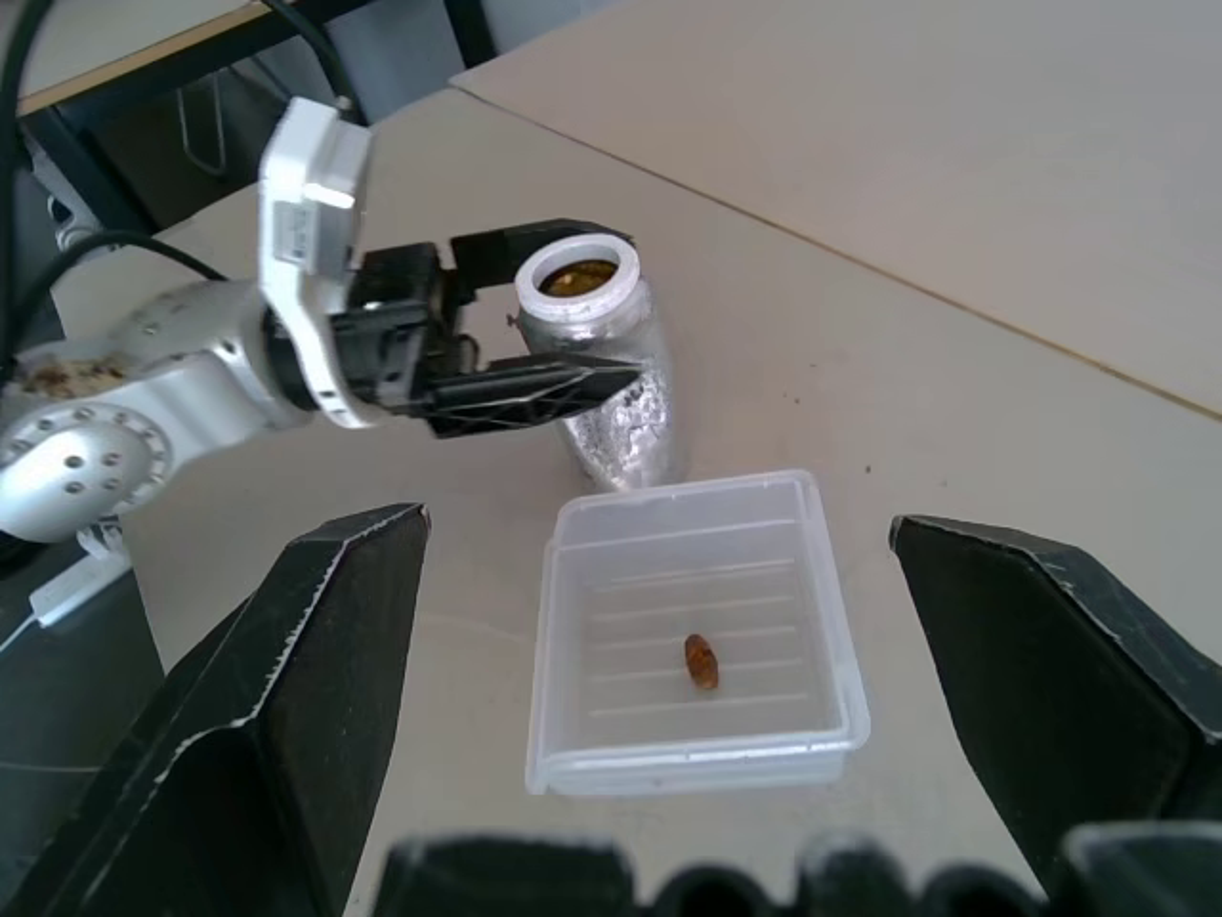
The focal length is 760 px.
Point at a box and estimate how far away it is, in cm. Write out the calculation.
Position in the image: (722, 562)
Edges: (537, 644), (846, 624)
Span in pixels = √((846 − 537)² + (644 − 624)²) = 310 px
Real span ≈ 10.9 cm
Distance = focal length × real span / span in pixels = 760 × 10.9 / 310 = 26.7 cm
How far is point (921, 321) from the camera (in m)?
0.360
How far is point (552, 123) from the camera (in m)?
0.597
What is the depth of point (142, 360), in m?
0.263
